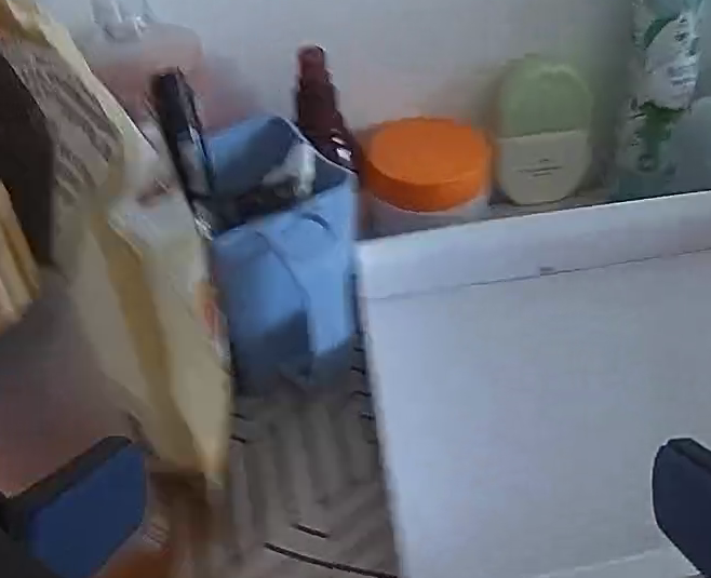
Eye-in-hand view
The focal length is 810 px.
From this vantage point, how far off is the shallow white rectangular tray seen at (602, 348)? [inches] Reply in plain English.
=> Roughly 14.9 in.
Estimate depth: the blue pouch. [inches] Reply in plain English.
=> Close to 12.5 in.
What distance is point (157, 145) from the camera at? [inches] Reply in plain English.
=> Looks like 13.3 in.
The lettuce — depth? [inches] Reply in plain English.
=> I don't see any lettuce in this image.
Between the orange-lidded jar seen at (426, 170) and point (302, 537), what's the distance? [inches] Reply in plain English.
=> Approximately 7.8 in.
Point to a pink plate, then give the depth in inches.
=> I can't tell, because I don't see any pink plate.
Estimate the camera's range to point (243, 317). [inches] Reply in plain English.
=> Point (243, 317) sits about 13.1 in away.
